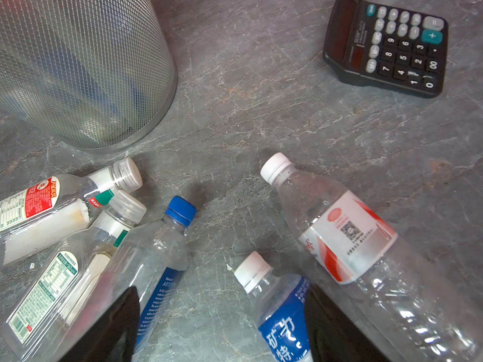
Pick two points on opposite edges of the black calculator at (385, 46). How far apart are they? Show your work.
Actual size ≈ 14.5 cm
Endpoints: (327, 29), (445, 64)
Size in pixels = √((445 - 327)² + (64 - 29)²) = 123 px
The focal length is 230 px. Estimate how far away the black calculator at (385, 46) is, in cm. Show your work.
Distance = focal length · actual size / size in pixels = 230 · 14.5 / 123 = 27.1 cm
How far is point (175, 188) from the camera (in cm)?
29.7
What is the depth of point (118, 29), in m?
0.224
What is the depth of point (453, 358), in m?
0.152
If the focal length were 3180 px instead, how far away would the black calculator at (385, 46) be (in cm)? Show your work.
Distance = focal length · actual size / size in pixels = 3180 · 14.5 / 123 = 374.9 cm
